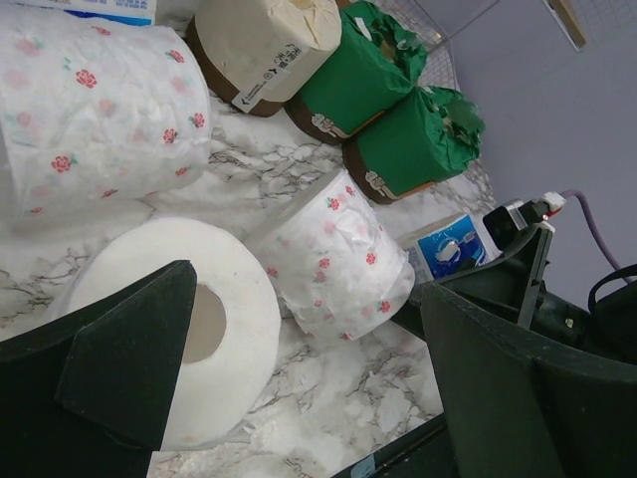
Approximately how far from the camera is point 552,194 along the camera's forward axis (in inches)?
14.71

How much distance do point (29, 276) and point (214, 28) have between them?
9.98 inches

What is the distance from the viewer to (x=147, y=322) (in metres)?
0.111

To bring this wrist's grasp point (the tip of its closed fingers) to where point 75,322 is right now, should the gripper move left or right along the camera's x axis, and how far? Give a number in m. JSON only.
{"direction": "left", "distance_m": 0.051}

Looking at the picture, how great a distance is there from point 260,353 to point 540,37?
2.818 ft

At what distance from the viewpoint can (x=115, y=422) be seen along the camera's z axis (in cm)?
9.4

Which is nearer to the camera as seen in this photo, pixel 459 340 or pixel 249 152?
pixel 459 340

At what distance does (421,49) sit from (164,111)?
12.00 inches

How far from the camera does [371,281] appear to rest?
0.313 m

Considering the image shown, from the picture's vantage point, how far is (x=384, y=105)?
16.82 inches

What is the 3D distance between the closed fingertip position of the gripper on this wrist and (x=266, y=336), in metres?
0.078

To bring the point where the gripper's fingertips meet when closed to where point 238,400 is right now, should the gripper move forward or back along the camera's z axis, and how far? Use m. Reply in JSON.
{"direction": "forward", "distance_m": 0.045}

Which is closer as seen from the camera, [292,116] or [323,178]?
[323,178]

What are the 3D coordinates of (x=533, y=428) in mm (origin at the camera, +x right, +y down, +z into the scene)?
(39, 34, 71)

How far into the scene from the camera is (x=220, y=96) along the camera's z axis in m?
0.392

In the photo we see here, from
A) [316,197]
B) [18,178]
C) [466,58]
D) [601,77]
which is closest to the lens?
[18,178]

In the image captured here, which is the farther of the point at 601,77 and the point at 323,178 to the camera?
the point at 601,77

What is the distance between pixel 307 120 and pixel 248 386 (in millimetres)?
332

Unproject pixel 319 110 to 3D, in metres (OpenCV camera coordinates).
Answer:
(-0.001, -0.150, 0.437)

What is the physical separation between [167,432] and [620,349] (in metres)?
0.336

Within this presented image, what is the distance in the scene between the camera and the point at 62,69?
0.628ft

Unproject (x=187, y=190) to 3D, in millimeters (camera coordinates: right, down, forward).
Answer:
(-117, -46, 340)

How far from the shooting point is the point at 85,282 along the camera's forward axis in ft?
0.539

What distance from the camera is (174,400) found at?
6.85 inches

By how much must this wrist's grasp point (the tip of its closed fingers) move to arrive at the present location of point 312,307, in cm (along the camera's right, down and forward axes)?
(-0.1, 3.3, 16.8)

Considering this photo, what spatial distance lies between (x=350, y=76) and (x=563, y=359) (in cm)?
37.9

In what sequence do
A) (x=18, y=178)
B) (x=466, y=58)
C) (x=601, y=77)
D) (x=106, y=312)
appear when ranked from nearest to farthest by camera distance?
1. (x=106, y=312)
2. (x=18, y=178)
3. (x=601, y=77)
4. (x=466, y=58)
